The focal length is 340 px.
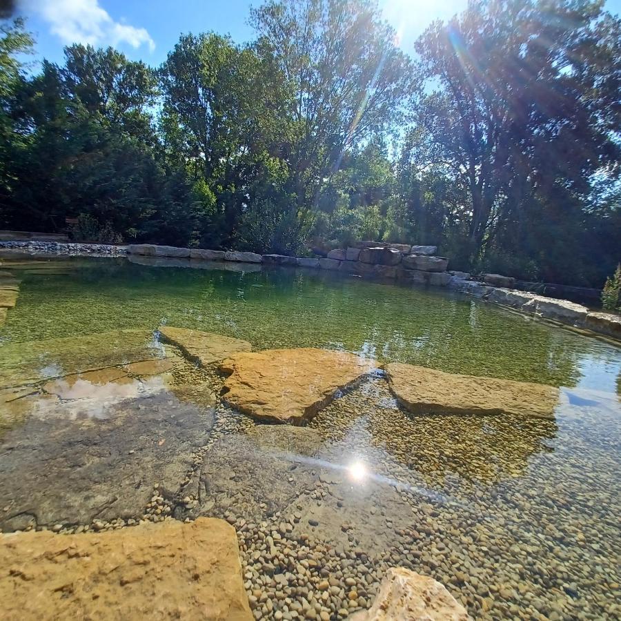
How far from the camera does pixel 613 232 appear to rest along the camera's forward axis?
968 cm

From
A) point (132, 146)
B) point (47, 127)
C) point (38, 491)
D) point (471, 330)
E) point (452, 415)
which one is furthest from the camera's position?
point (132, 146)

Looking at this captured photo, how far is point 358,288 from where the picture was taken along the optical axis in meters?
7.14

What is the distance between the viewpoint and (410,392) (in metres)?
2.12

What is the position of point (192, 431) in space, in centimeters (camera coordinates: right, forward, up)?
(-55, 159, -56)

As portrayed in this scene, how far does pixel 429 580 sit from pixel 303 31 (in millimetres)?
14644

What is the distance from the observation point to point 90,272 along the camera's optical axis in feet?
19.4

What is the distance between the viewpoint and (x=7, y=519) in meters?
1.05

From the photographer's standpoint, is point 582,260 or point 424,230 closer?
point 582,260

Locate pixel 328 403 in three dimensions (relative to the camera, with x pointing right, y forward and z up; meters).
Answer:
(0.10, 2.00, -0.54)

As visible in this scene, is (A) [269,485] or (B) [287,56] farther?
(B) [287,56]

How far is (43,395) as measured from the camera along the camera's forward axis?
1.77 m

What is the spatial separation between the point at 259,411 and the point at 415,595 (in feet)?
3.54

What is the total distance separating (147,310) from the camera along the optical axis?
3.81m

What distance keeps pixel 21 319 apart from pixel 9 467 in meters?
2.37

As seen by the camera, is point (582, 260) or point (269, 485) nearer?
point (269, 485)

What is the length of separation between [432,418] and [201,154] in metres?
16.1

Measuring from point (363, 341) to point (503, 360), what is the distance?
1.26m

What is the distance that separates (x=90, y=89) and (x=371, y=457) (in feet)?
62.8

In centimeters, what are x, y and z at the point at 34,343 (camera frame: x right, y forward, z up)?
(-199, 247, -24)

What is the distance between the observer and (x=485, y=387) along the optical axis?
2314mm

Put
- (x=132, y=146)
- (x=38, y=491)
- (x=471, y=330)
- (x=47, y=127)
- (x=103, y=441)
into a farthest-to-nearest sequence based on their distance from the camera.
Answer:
(x=132, y=146) > (x=47, y=127) > (x=471, y=330) > (x=103, y=441) > (x=38, y=491)

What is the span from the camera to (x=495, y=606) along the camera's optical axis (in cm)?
92
